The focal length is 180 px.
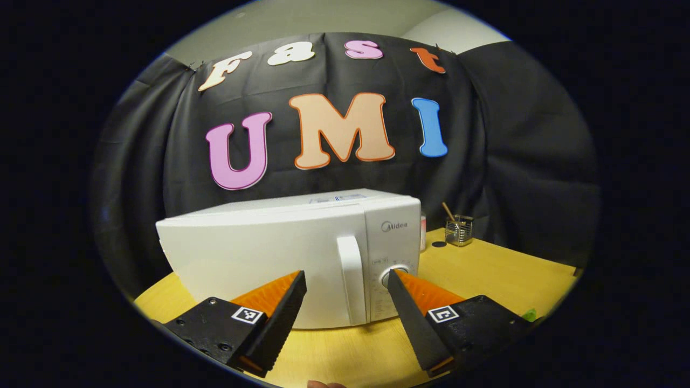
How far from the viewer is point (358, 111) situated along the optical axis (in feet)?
1.81

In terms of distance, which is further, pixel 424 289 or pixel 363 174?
pixel 363 174

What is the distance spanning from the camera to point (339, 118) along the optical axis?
54.9 centimetres

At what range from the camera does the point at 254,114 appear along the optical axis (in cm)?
51.5

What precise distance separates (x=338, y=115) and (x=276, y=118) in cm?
22.7

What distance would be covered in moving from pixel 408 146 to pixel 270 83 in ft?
2.05

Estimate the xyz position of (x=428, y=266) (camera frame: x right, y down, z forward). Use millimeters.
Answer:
(214, 201, 375)

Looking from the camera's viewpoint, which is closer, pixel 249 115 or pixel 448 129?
pixel 249 115

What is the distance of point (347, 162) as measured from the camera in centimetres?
57.8

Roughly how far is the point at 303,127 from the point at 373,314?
616mm

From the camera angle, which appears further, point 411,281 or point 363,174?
point 363,174

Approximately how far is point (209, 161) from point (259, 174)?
0.25 meters

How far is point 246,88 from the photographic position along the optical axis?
491 millimetres

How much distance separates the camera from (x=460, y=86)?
0.56 metres

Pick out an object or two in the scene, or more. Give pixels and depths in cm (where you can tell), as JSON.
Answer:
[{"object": "small dark disc", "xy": [439, 244], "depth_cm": 48.9}, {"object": "wooden table", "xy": [501, 269]}, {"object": "stick", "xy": [448, 211], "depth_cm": 48.7}, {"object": "white microwave oven", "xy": [280, 253], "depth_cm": 16.4}]

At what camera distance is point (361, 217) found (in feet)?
0.56

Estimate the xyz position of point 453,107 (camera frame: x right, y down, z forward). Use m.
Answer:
(0.505, -0.480, 0.582)

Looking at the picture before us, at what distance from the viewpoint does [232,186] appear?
0.55 meters
